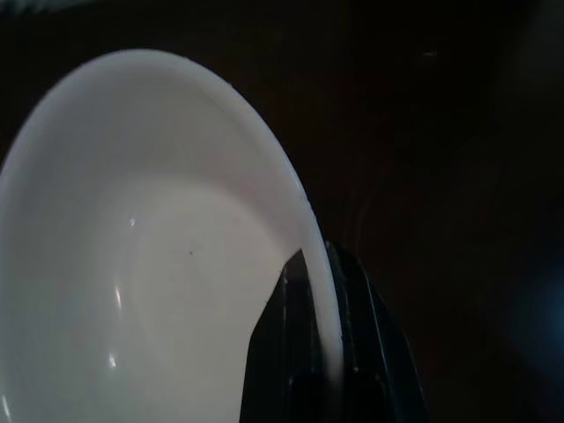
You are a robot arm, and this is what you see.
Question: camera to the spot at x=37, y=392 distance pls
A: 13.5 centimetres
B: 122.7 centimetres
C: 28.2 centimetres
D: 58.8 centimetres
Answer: A: 13.5 centimetres

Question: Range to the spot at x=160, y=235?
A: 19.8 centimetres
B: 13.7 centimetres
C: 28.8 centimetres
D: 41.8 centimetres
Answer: B: 13.7 centimetres

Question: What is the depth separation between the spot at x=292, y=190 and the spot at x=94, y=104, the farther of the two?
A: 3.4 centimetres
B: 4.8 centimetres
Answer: A: 3.4 centimetres

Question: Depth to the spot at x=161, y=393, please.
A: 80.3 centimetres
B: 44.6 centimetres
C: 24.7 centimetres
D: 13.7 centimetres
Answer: D: 13.7 centimetres

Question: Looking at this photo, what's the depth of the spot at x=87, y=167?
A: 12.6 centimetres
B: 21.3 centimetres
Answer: A: 12.6 centimetres

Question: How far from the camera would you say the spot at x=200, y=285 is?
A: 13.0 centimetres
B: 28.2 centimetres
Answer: A: 13.0 centimetres

